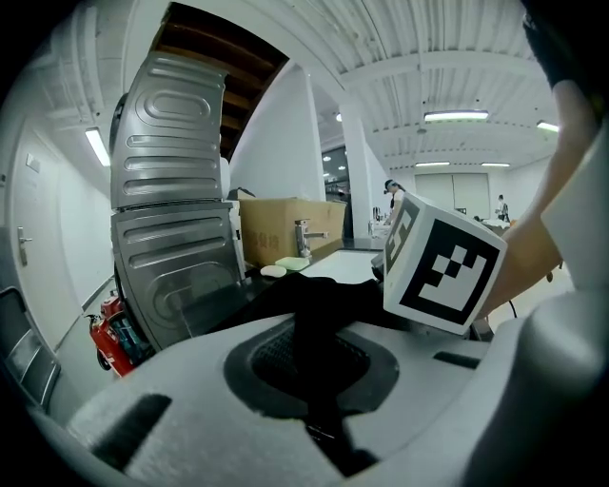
Q1. depth of the surface at (327, 163)
1) 8.75 meters
2) 4.42 meters
A1. 2)

Q2. please estimate depth for the surface at (361, 144)
1) 3.28 meters
2) 1.65 meters
3) 0.83 meters
4) 6.55 meters
A2. 2)

Q3. Now find how far the surface at (327, 163) is from the surface at (249, 117).
1) 3.55 meters
2) 2.18 meters
A3. 1)

Q4. Tell me the distance from the viewpoint to the surface at (358, 165).
1) 2.88 meters
2) 1.73 meters
3) 1.04 meters
A4. 2)

Q5. Let me know how far beyond the surface at (341, 234) the surface at (249, 117) sits along the viewing direction.
1) 0.30 meters
2) 0.17 meters
A5. 1)

